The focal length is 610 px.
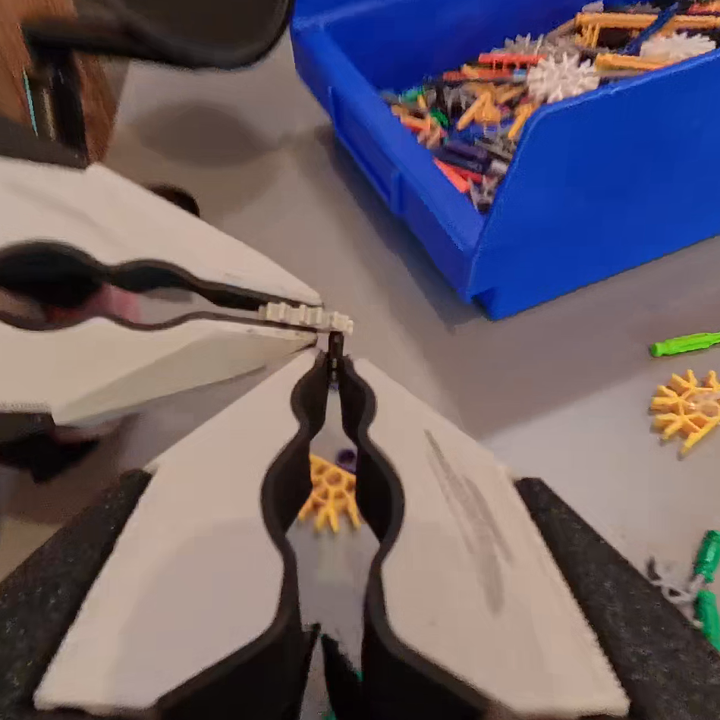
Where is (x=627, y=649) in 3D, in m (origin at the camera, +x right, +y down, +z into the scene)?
(0.030, 0.034, 0.068)

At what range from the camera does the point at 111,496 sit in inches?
3.44

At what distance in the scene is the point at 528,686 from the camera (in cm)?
6.3

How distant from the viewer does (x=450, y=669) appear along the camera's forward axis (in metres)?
0.06

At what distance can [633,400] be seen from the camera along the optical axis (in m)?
0.24

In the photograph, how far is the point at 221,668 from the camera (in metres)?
0.06

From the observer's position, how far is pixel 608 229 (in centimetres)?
24.8

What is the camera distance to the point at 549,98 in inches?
13.85

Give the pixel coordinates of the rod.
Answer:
(337, 351)

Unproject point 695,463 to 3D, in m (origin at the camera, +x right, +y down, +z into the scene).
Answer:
(0.120, 0.039, 0.222)

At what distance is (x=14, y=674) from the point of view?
0.06m
